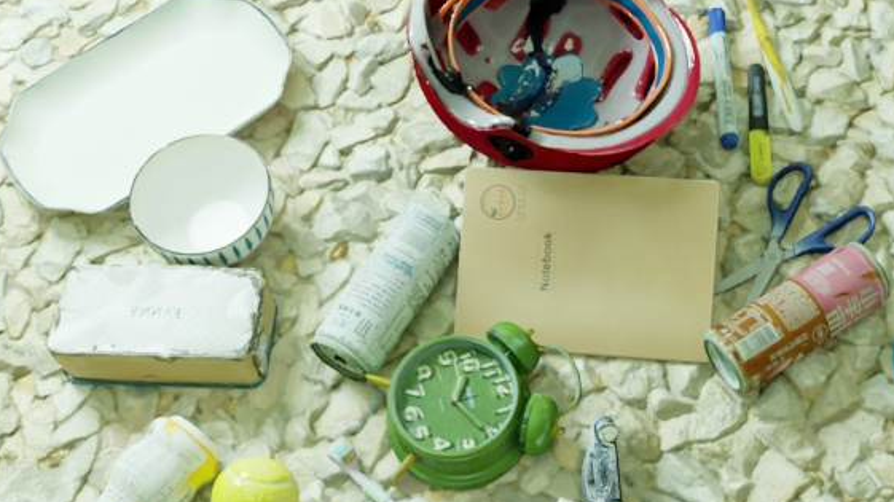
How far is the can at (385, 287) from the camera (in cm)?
118.0
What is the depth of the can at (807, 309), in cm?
115.2
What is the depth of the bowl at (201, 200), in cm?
121.9
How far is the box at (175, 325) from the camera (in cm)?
117.5
